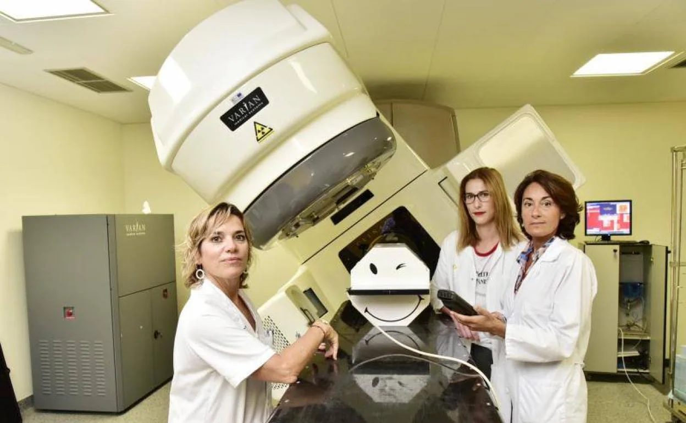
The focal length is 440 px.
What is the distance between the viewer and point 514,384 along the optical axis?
136cm

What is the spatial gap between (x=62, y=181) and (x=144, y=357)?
1367mm

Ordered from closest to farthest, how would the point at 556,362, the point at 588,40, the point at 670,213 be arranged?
the point at 556,362, the point at 588,40, the point at 670,213

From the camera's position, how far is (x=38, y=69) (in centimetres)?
236

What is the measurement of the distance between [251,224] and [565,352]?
0.92 metres

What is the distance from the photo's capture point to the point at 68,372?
8.84 feet

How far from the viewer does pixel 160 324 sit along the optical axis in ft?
10.3

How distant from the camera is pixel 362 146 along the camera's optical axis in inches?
43.3

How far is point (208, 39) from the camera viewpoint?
102 centimetres

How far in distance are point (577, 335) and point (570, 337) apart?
0.07ft

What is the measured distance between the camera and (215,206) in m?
1.05

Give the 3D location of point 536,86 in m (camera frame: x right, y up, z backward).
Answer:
(1.30, 0.84, -2.94)

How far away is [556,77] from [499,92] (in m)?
0.40

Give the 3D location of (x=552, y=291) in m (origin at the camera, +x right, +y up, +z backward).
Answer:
(0.60, -0.23, -1.25)

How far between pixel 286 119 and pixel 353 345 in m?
0.69

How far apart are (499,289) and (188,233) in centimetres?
105

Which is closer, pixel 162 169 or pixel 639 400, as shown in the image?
pixel 639 400

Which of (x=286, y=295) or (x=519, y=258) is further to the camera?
(x=286, y=295)

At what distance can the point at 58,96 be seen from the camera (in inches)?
115

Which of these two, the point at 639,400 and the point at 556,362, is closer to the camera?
the point at 556,362

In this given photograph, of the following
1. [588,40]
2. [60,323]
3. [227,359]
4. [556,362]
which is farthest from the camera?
[60,323]

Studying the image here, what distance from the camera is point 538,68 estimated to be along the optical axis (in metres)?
2.57

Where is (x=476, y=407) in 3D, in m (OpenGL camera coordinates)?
(0.27, -0.39, -0.88)
